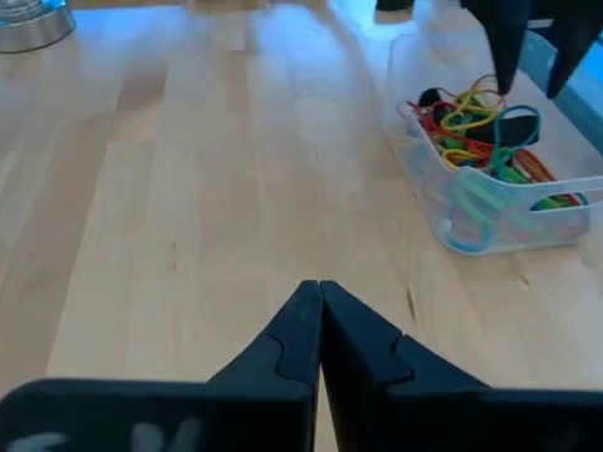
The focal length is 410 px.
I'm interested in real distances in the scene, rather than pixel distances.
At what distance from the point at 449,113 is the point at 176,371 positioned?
0.314 meters

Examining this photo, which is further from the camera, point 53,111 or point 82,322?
point 53,111

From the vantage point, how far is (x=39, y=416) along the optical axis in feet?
0.112

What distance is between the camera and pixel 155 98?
42.8 centimetres

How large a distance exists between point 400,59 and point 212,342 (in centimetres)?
41.6

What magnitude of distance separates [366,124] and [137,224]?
0.241 meters

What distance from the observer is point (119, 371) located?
0.783 feet

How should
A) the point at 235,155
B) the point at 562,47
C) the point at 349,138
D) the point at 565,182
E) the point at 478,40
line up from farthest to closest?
the point at 478,40 > the point at 349,138 > the point at 235,155 > the point at 562,47 > the point at 565,182

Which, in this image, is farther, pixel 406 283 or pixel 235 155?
pixel 235 155

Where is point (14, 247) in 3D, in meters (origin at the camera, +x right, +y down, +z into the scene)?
(-0.218, 0.017, 0.291)

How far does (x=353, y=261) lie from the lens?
0.996ft

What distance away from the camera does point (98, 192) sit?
1.093 feet

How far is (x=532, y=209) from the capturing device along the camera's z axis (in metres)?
0.276

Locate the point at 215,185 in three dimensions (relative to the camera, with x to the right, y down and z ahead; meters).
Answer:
(-0.075, -0.035, 0.348)

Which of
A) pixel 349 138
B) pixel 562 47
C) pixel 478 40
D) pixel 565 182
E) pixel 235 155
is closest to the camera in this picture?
pixel 565 182

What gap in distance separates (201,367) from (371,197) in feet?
0.633

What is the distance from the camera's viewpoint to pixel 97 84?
44.1 centimetres

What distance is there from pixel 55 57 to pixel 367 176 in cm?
40.9

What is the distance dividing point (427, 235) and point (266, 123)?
0.630 ft

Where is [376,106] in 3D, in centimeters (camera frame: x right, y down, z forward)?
(7.8, -12.7, 43.9)

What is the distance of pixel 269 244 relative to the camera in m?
0.309

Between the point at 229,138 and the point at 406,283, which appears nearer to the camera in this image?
the point at 406,283

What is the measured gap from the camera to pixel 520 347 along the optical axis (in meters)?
0.268
